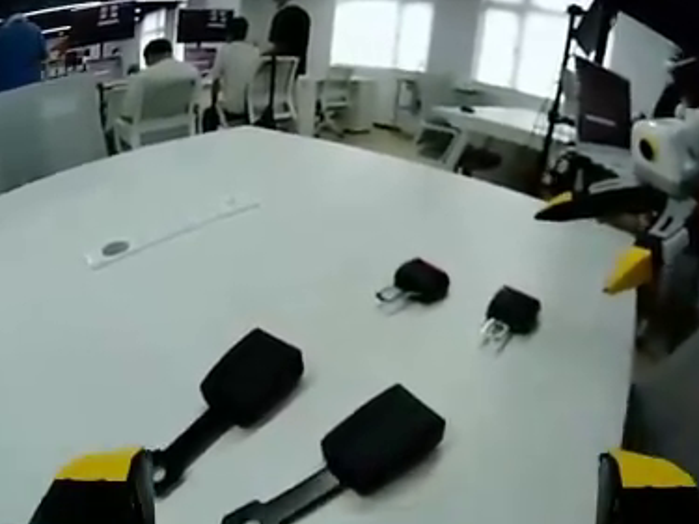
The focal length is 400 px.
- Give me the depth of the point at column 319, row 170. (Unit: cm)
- ~78.3cm.
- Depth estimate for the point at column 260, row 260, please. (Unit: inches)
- ~18.4in.
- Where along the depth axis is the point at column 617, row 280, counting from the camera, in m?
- ~0.255m.
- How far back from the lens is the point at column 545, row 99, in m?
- ~3.020m.
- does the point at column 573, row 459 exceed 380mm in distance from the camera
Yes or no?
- No.
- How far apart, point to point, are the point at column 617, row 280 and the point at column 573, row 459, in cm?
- ~14.3cm.
